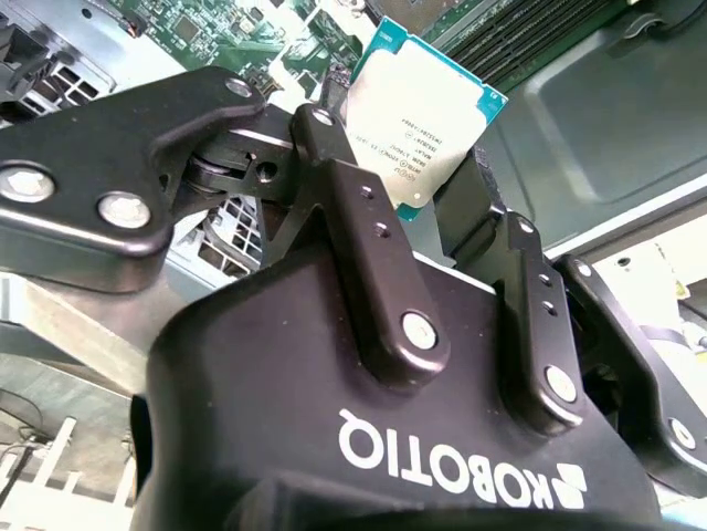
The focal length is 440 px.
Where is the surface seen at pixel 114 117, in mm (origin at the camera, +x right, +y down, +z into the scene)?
(-39, -24, 71)

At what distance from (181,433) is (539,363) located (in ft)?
0.175

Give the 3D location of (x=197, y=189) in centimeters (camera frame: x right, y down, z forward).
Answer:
(-3.5, -1.7, 9.8)

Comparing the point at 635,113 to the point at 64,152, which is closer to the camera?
the point at 64,152

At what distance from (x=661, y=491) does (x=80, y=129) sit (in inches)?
4.66

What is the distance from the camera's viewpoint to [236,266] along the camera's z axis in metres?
0.327

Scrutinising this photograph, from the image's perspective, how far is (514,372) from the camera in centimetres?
7.0

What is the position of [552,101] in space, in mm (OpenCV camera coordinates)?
(119, -97, 258)

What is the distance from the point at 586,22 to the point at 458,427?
0.921 feet

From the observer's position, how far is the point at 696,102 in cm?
19.2

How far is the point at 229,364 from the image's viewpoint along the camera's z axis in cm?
5.2

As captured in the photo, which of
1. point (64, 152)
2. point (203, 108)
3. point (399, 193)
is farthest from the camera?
point (399, 193)

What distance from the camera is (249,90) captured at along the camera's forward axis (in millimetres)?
99

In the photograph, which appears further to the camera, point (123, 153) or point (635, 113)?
point (635, 113)

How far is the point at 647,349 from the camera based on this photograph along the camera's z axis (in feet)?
0.316

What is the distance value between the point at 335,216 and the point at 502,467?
0.046 m

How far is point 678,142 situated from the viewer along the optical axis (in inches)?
7.36

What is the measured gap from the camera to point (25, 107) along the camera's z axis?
0.836 ft

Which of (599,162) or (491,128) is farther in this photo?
(491,128)

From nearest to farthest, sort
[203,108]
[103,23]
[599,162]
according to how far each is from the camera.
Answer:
1. [203,108]
2. [599,162]
3. [103,23]

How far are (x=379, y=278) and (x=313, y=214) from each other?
0.086ft

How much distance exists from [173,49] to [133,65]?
0.145ft

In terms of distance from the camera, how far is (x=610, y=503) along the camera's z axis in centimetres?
6.5
